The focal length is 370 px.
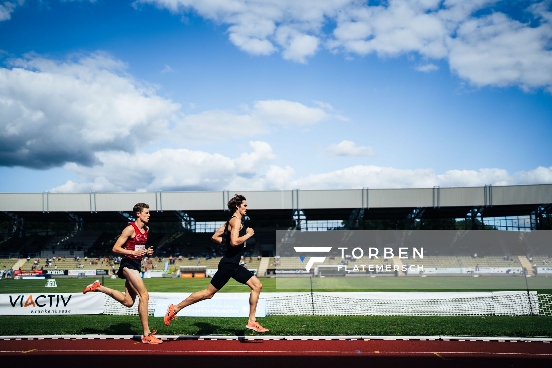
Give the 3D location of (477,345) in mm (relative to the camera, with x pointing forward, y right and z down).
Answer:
(6113, 3315, 2652)

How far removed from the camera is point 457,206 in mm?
40781

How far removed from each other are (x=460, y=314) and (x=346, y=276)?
2395 cm

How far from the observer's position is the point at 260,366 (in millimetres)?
4941

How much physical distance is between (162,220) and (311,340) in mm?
47823

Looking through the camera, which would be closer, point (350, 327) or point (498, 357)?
point (498, 357)

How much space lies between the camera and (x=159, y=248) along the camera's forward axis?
158 feet

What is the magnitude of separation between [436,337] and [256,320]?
4018 mm

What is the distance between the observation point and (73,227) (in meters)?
50.6

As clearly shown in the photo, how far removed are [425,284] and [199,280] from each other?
59.3 feet

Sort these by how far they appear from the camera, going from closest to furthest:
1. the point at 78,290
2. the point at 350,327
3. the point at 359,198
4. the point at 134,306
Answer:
the point at 350,327
the point at 134,306
the point at 78,290
the point at 359,198

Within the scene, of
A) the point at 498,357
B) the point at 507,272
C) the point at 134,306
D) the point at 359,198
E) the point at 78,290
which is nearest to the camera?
the point at 498,357

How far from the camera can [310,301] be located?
404 inches

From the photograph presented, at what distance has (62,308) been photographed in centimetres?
984

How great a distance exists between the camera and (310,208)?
42969 mm

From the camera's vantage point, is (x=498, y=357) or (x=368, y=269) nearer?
(x=498, y=357)

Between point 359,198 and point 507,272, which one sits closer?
point 507,272

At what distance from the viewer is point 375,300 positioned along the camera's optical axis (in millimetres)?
10086

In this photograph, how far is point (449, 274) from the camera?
1340 inches

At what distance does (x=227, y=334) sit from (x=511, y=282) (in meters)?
26.4

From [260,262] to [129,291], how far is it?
119ft

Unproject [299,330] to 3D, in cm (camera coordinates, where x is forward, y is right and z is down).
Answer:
(722, 46, 285)

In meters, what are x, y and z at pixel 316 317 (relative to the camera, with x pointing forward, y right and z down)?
(9.30, 1.03, 3.35)
